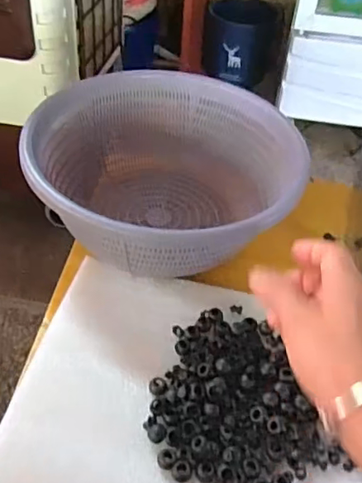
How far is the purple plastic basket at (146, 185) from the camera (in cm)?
61.8
